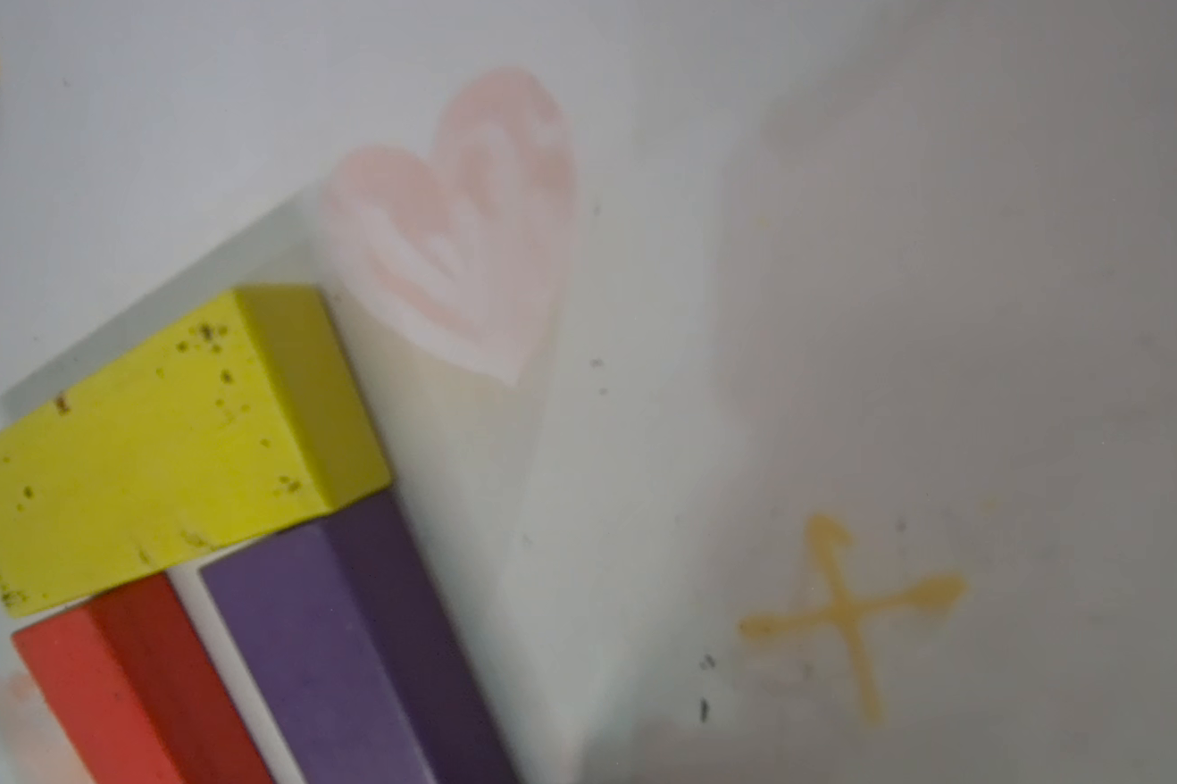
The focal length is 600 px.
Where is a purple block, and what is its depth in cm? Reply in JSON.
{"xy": [328, 597], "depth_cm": 8.6}
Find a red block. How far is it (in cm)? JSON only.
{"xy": [120, 664], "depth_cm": 11.0}
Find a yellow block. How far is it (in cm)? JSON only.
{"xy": [215, 441], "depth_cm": 8.4}
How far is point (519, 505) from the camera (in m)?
0.087
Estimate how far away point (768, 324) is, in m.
0.068
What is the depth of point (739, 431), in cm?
7.3
